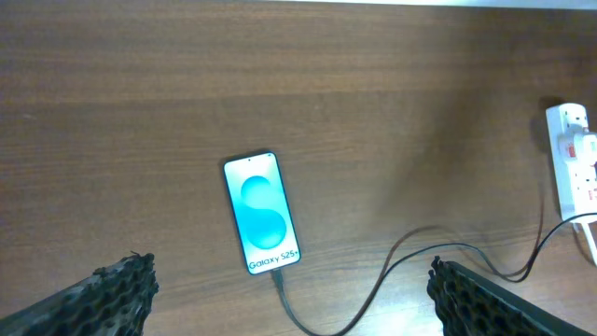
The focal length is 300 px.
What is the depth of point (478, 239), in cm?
49.3
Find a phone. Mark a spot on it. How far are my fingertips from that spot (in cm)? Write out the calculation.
Where the fingertips would meet: pixel (296, 275), depth ~ 9.5 cm
Phone: pixel (252, 172), depth ~ 42.0 cm
Forward = object depth - fingertip depth = 42.0 - 9.5 = 32.5 cm
Right of the fingertips ~ -6.4 cm
Down from the fingertips ~ -2.9 cm
Straight-line distance = sqrt(forward**2 + right**2 + down**2) = sqrt(32.5**2 + (-6.4)**2 + (-2.9)**2) = 33.3 cm
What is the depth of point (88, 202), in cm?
38.3
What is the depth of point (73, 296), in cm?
6.7
